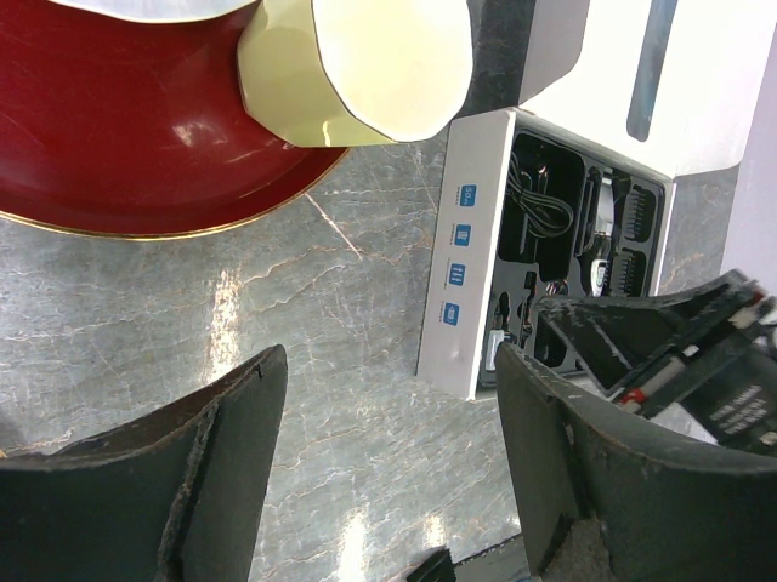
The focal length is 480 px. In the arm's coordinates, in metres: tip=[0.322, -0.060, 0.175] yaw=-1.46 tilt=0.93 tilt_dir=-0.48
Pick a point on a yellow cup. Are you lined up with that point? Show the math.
Yellow cup: pixel (338, 73)
Going straight down, the gripper lands at: (225, 291)
Offset right in the image: about 0.010 m
Offset up in the image: about 0.095 m
Image right, in the arm's axes = (cos(yaw), sin(yaw)) = (cos(-1.46), sin(-1.46)) = (0.111, -0.994)
Image up, in the arm's axes = (-sin(yaw), cos(yaw)) = (0.994, 0.111)
Move = offset right * image right + offset up * image up = 0.010 * (0.111, -0.994) + 0.095 * (0.994, 0.111) = (0.096, 0.001) m
Goal = tip + move = (0.322, -0.060) + (0.096, 0.001) = (0.418, -0.059) m
Length of the move = sqrt(0.096^2 + 0.001^2) = 0.096 m
Lined up (within 0.02 m)? 0.096 >= 0.02, so no
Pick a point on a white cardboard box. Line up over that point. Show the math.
White cardboard box: pixel (573, 103)
Going straight down, the gripper lands at: (225, 291)
Offset right in the image: about 0.246 m
Offset up in the image: about 0.128 m
Image right, in the arm's axes = (cos(yaw), sin(yaw)) = (cos(-1.46), sin(-1.46)) = (0.111, -0.994)
Image up, in the arm's axes = (-sin(yaw), cos(yaw)) = (0.994, 0.111)
Move = offset right * image right + offset up * image up = 0.246 * (0.111, -0.994) + 0.128 * (0.994, 0.111) = (0.155, -0.230) m
Goal = tip + move = (0.322, -0.060) + (0.155, -0.230) = (0.477, -0.290) m
Length of the move = sqrt(0.155^2 + (-0.230)^2) = 0.277 m
Already lined up (within 0.02 m)? 0.277 >= 0.02, so no
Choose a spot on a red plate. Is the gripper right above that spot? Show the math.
Red plate: pixel (130, 138)
Going straight down, the gripper lands at: (225, 291)
Offset right in the image: about -0.046 m
Offset up in the image: about 0.083 m
Image right, in the arm's axes = (cos(yaw), sin(yaw)) = (cos(-1.46), sin(-1.46)) = (0.111, -0.994)
Image up, in the arm's axes = (-sin(yaw), cos(yaw)) = (0.994, 0.111)
Move = offset right * image right + offset up * image up = -0.046 * (0.111, -0.994) + 0.083 * (0.994, 0.111) = (0.077, 0.055) m
Goal = tip + move = (0.322, -0.060) + (0.077, 0.055) = (0.399, -0.005) m
Length of the move = sqrt(0.077^2 + 0.055^2) = 0.095 m
Lined up (within 0.02 m)? 0.095 >= 0.02, so no
